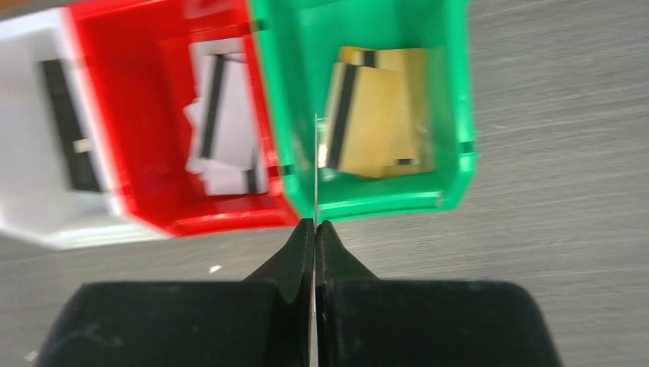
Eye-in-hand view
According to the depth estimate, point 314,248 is 4.2 inches from the camera.
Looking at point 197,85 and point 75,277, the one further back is point 75,277.
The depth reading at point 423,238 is 11.6 inches.
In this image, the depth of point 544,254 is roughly 11.2 inches.
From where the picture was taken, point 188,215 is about 10.8 inches away.
